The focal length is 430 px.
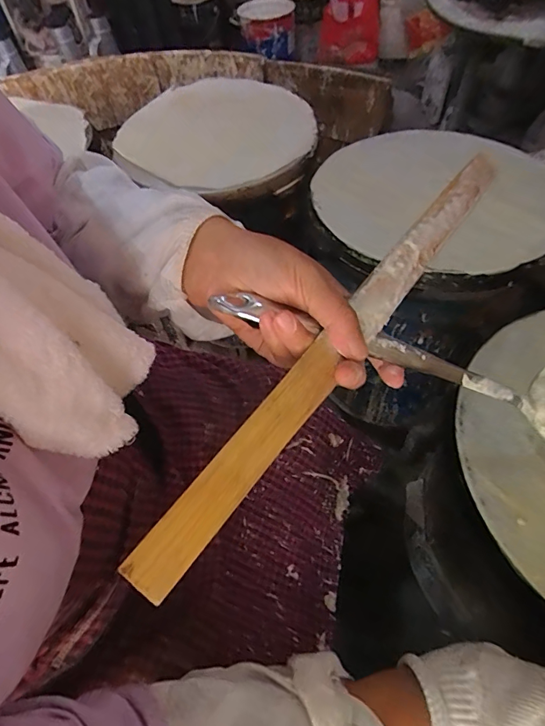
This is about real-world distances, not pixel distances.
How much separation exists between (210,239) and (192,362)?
0.340 meters

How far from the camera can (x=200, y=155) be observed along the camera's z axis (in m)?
0.895

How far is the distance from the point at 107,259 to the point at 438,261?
461mm

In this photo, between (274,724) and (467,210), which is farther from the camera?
(467,210)

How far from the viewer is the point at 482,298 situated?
61.3 cm

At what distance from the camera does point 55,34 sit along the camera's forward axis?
6.333 feet

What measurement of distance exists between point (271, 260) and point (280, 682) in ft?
0.977

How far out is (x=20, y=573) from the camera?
0.234 metres

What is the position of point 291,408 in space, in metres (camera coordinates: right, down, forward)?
(0.011, 0.026, 0.247)

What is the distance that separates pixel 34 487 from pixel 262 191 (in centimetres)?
63.0

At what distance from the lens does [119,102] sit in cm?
135.9

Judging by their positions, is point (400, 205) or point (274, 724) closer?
point (274, 724)

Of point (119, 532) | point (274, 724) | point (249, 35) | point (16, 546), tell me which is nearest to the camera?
point (16, 546)

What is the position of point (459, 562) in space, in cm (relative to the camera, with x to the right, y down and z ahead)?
(24.3, 25.9, 55.7)

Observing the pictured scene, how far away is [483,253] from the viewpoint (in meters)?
0.624

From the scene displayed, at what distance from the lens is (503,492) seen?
0.407 metres

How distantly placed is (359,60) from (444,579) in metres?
2.512

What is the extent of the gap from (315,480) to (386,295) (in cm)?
38.5

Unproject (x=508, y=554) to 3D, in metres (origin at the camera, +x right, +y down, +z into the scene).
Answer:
(0.210, 0.170, 0.382)

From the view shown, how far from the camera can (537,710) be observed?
29.5 centimetres

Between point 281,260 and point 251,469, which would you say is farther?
point 281,260

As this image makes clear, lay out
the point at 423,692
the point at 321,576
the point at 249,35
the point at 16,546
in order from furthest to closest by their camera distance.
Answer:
the point at 249,35, the point at 321,576, the point at 423,692, the point at 16,546

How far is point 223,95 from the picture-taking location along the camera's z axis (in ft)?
3.081
